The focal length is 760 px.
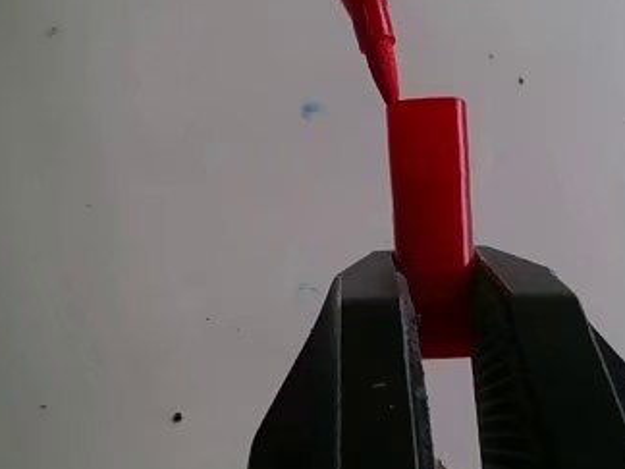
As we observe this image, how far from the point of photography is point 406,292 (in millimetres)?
87

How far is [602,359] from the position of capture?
7.0 cm

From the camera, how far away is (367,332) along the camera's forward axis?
2.96 inches

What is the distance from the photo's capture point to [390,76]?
100mm

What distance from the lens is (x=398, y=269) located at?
9.4 centimetres

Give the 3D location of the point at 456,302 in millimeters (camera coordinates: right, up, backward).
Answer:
(18, -8, -94)

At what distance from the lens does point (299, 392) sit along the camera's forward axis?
7.0 cm

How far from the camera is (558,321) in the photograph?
74 millimetres

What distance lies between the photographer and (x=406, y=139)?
9.7 cm

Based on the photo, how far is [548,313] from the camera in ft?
0.248

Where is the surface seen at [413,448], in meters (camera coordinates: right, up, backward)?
(0.008, -0.018, -0.062)
